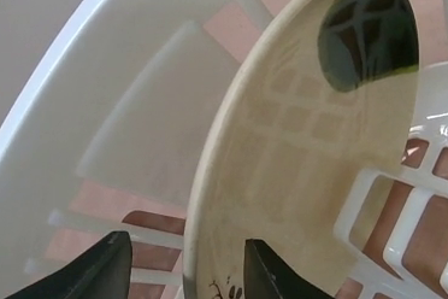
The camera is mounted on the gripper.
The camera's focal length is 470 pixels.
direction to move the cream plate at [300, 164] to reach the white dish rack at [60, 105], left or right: left
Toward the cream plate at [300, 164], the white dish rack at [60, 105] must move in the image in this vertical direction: down.
